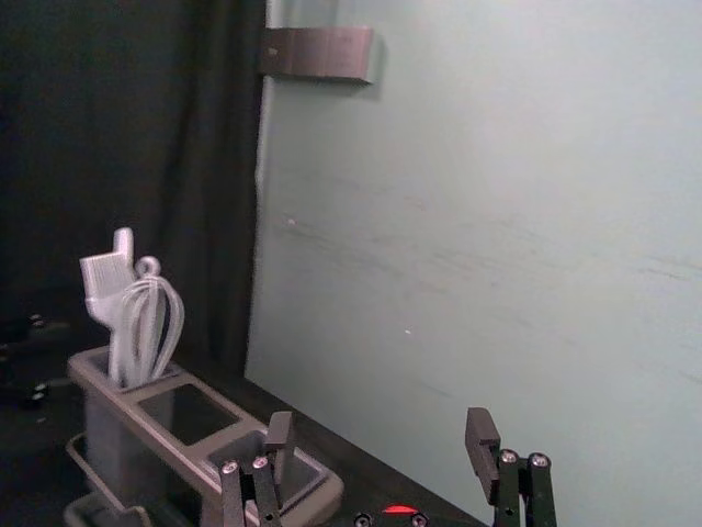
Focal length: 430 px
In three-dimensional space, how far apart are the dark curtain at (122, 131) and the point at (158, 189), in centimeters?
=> ~13 cm
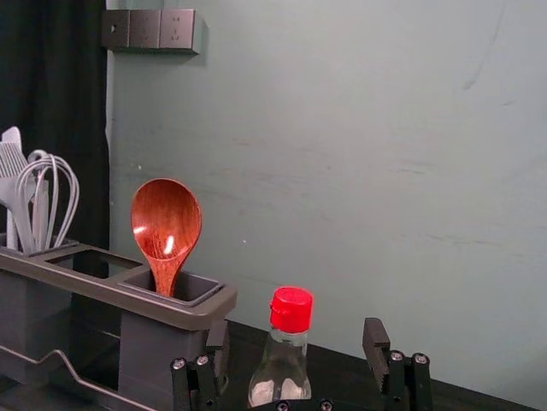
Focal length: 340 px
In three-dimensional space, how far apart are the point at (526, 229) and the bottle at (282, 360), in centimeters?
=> ~66 cm
